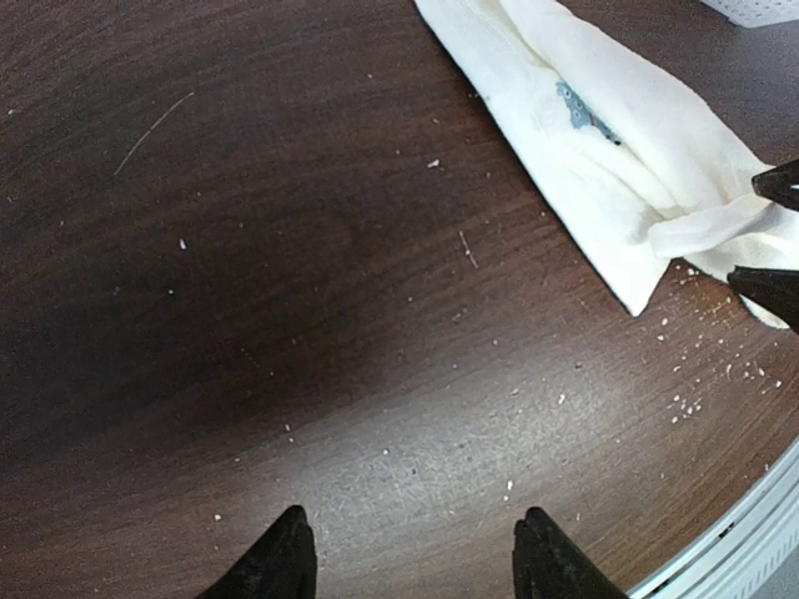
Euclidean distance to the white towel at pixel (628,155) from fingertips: 21cm.
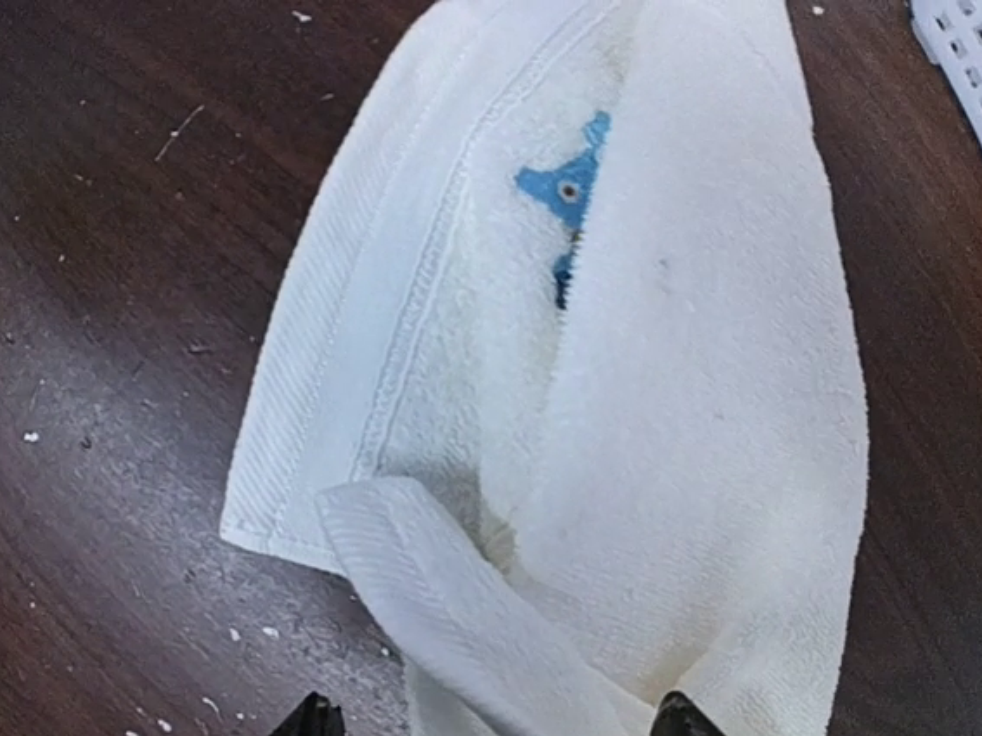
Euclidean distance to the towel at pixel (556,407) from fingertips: 6cm.
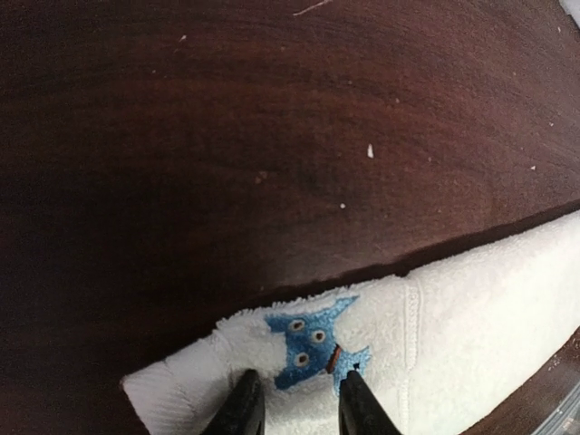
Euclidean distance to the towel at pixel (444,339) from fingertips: 7cm.
